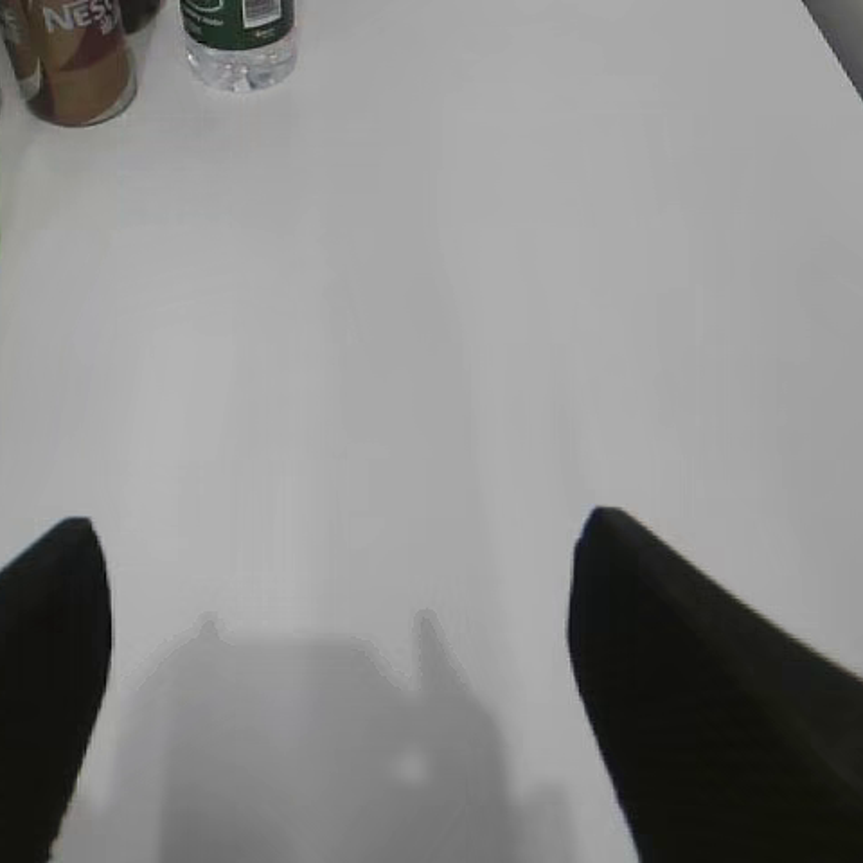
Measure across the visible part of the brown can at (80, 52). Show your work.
Physical span ≈ 5.1 cm
Edges: (14, 69), (126, 41)
Apparent span = √((126 − 14)² + (69 − 41)²) = 115 px
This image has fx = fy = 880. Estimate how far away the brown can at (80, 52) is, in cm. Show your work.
Distance = focal length × physical span ÷ apparent span = 880 × 5.1 ÷ 115 = 39.0 cm
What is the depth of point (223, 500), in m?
0.311
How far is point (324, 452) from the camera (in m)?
0.323
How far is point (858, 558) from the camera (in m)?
0.305
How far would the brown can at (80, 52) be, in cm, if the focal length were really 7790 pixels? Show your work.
Distance = focal length × physical span ÷ apparent span = 7790 × 5.1 ÷ 115 = 345.5 cm
